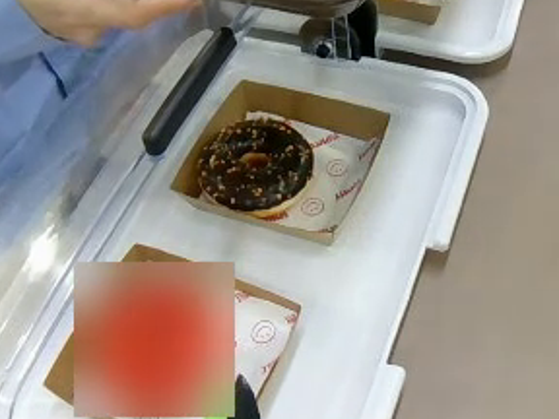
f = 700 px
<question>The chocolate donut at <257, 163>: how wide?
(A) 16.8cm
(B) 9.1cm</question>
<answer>(B) 9.1cm</answer>
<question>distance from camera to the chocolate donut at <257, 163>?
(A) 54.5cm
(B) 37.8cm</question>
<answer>(A) 54.5cm</answer>
